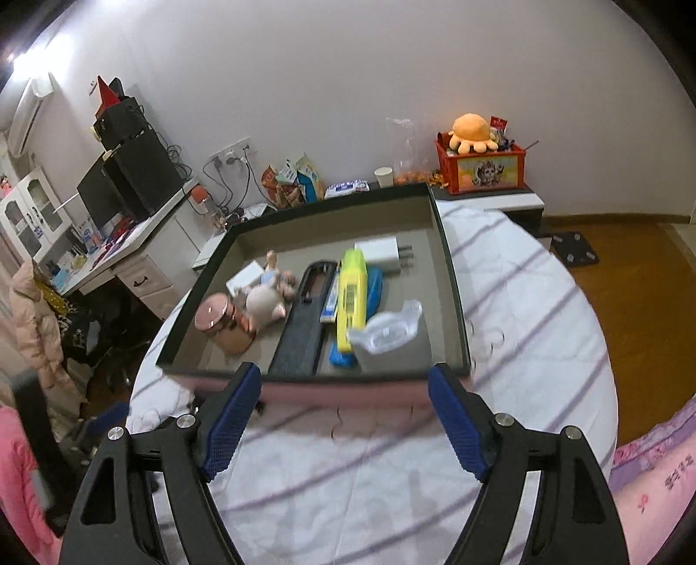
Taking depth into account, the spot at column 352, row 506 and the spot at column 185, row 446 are 144 millimetres apart.
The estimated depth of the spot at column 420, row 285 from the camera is 258 millimetres.
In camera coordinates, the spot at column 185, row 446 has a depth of 60 millimetres.
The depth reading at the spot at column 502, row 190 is 841 millimetres.
